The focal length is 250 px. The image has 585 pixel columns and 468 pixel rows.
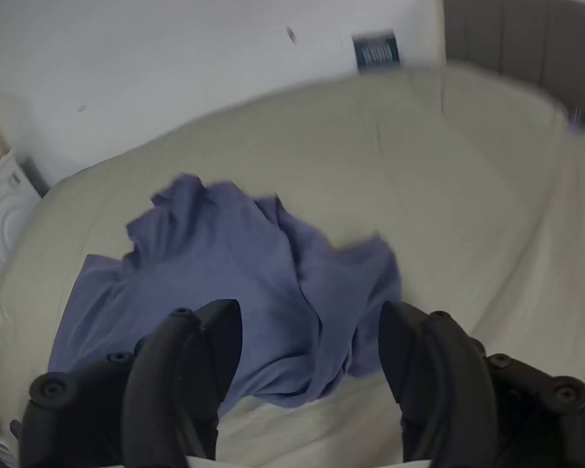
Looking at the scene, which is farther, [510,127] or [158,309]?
[510,127]

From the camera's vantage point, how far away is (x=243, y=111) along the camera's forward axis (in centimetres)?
74.3

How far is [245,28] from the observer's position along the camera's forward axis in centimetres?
63.5

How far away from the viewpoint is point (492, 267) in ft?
0.713

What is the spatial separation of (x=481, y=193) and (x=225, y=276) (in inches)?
14.09

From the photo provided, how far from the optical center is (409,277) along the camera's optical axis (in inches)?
9.78

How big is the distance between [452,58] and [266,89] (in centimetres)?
73.4

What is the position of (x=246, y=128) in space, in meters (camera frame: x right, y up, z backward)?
(-0.133, 0.287, -0.628)

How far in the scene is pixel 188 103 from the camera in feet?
2.703

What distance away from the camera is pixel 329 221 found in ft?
1.081

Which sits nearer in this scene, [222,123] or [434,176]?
[434,176]

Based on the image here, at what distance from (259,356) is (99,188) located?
80.2 cm

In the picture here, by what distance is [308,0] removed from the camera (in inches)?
22.38

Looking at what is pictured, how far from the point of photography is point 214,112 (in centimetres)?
84.5

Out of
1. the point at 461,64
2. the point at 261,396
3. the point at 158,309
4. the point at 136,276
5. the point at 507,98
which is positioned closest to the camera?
the point at 261,396

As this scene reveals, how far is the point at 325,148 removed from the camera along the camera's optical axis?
0.451 metres

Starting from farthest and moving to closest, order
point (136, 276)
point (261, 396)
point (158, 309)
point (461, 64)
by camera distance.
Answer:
point (461, 64) > point (136, 276) > point (158, 309) > point (261, 396)

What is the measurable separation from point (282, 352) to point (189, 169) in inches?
19.04

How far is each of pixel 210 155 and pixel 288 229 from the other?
368 mm

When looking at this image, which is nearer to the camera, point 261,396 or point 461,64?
point 261,396

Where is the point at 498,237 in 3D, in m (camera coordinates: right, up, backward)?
(0.254, -0.015, -0.233)

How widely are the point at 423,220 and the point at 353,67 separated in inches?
30.37

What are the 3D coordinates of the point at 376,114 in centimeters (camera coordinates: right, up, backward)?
(19.7, 27.8, -50.2)
